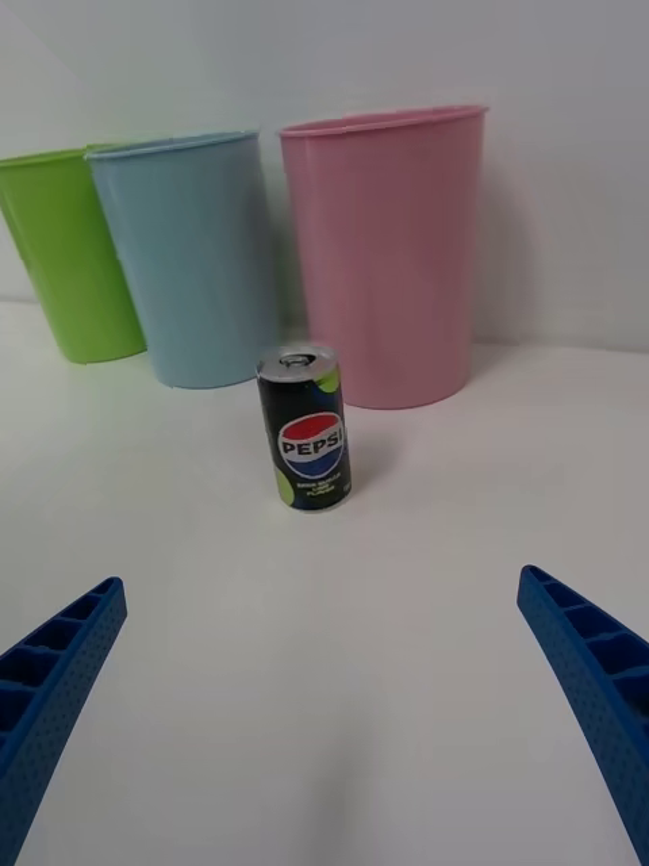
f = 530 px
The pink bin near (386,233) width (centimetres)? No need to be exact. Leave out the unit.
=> 14
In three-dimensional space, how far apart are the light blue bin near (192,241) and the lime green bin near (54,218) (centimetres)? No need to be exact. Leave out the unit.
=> 19
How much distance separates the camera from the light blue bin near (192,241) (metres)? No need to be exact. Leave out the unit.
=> 0.47
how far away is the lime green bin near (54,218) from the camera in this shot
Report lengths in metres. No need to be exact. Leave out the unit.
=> 0.55
